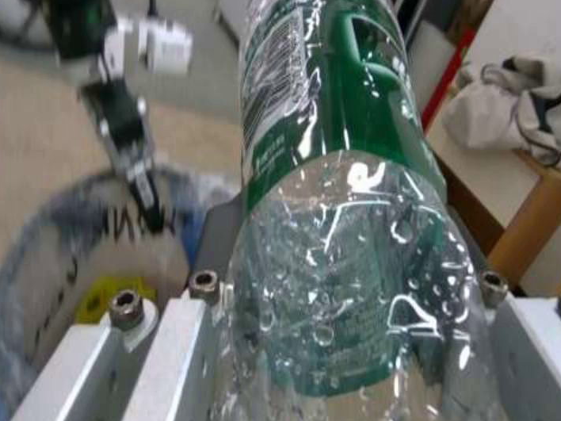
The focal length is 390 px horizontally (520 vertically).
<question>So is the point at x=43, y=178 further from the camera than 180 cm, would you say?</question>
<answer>No</answer>
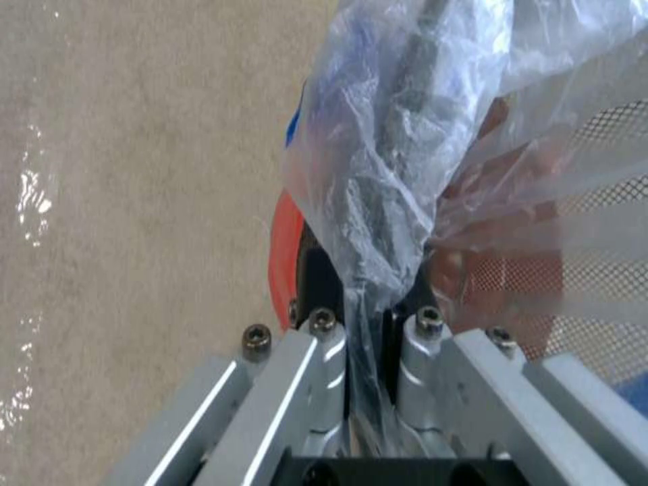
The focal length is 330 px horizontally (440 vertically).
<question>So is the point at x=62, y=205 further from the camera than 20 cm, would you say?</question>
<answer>Yes</answer>
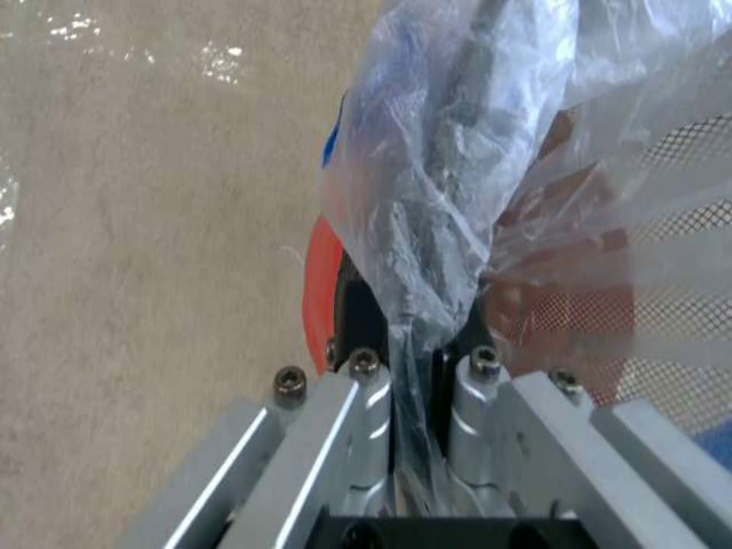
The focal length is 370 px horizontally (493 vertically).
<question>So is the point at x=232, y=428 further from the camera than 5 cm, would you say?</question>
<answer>Yes</answer>
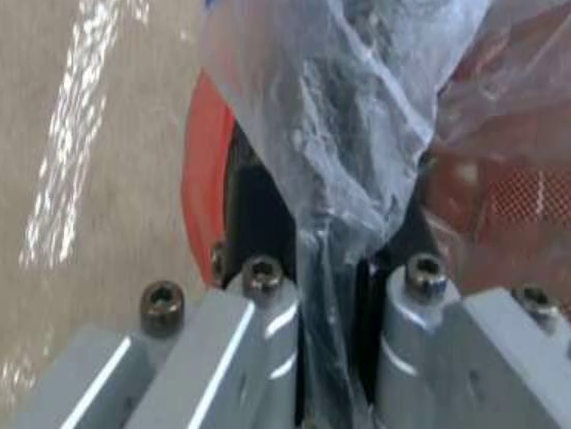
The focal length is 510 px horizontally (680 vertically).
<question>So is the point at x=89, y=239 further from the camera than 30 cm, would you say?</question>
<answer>Yes</answer>
